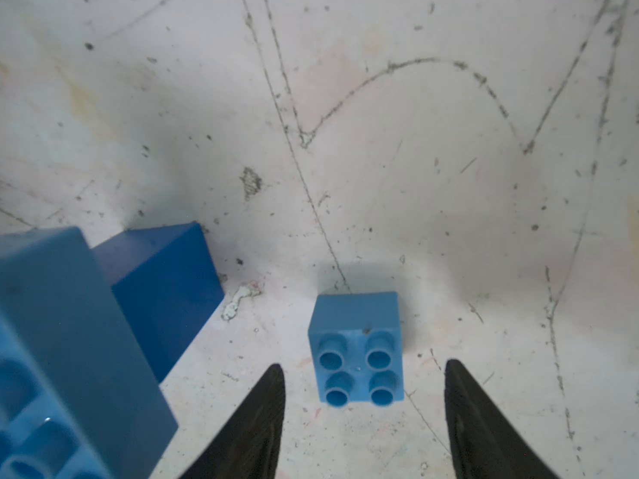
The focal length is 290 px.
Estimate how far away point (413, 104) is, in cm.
9.0
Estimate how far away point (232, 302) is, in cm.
12.0
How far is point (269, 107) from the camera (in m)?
0.092
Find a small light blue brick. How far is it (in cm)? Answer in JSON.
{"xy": [354, 336], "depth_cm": 9.9}
